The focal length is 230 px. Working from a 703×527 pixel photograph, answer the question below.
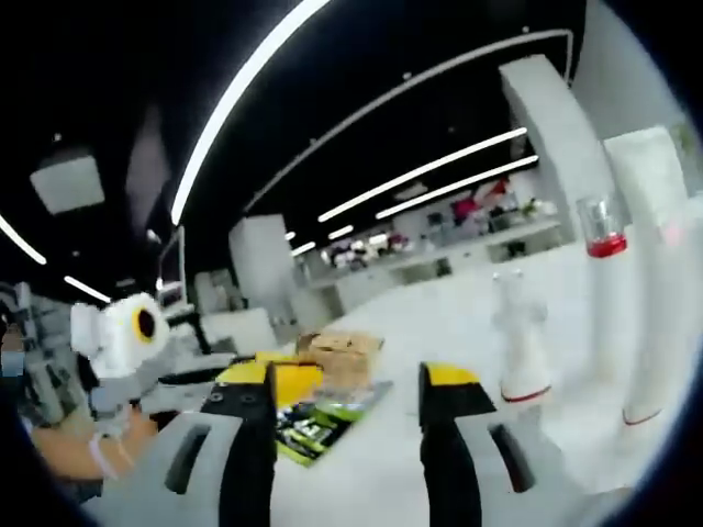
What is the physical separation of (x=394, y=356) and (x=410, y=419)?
177 millimetres

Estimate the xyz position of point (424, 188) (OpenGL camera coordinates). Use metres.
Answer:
(1.646, 1.647, -4.792)

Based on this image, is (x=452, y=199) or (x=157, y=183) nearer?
(x=157, y=183)

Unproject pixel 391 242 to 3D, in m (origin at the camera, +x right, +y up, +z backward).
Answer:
(0.945, 0.471, -5.233)

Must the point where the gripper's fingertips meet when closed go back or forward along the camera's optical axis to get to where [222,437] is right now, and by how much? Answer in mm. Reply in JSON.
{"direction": "back", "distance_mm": 79}

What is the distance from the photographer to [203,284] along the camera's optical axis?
439.9 cm

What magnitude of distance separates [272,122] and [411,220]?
3.69 metres

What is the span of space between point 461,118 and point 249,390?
13.226 feet

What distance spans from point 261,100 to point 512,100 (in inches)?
115.74

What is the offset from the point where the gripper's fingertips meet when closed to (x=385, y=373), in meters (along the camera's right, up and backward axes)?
(0.041, -0.110, -0.189)

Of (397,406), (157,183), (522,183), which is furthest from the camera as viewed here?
(522,183)

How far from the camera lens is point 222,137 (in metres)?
2.33

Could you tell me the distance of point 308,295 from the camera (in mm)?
3766

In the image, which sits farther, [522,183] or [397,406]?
[522,183]

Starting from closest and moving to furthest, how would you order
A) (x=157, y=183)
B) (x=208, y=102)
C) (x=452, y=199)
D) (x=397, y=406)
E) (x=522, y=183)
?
(x=397, y=406)
(x=157, y=183)
(x=208, y=102)
(x=522, y=183)
(x=452, y=199)

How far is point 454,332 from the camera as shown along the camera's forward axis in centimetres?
38.0

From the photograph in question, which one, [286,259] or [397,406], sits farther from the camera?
[286,259]

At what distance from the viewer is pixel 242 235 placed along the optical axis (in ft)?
14.14

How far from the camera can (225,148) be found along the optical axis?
2.58 metres

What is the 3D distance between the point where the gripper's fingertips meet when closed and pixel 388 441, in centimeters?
12.3

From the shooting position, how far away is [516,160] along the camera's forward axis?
136.93 inches

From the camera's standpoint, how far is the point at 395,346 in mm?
409

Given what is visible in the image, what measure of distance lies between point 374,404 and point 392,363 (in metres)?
0.11

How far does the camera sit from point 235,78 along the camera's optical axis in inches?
48.79

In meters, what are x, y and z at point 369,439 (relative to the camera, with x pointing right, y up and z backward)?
(0.019, -0.174, -0.180)

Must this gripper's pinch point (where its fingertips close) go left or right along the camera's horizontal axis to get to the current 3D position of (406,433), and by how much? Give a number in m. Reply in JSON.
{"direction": "right", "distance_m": 0.043}

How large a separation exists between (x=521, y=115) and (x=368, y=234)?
407.0 cm
